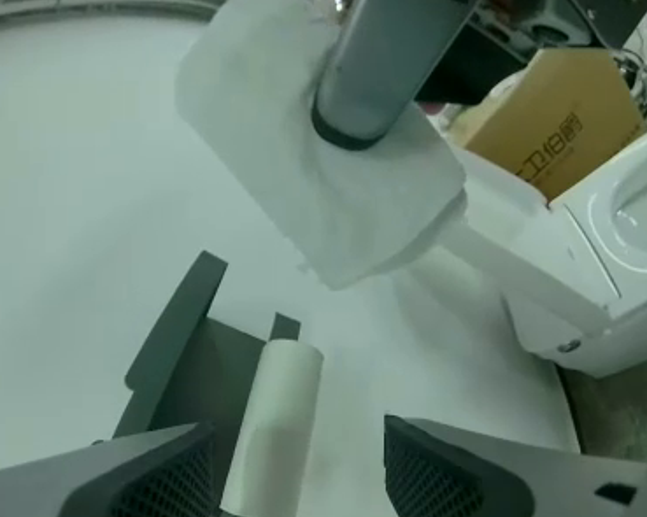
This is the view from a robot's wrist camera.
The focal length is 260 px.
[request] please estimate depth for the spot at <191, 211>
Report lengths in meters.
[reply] 0.319 meters.
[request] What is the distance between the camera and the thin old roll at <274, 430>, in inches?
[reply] 5.1 inches.
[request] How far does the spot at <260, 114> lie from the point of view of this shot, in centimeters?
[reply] 10.9 centimeters.
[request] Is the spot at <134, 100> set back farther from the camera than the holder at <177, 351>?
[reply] Yes.
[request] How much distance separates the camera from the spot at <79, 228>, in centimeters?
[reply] 21.7 centimeters.
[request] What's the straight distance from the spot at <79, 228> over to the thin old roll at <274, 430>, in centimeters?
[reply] 28.3 centimeters.
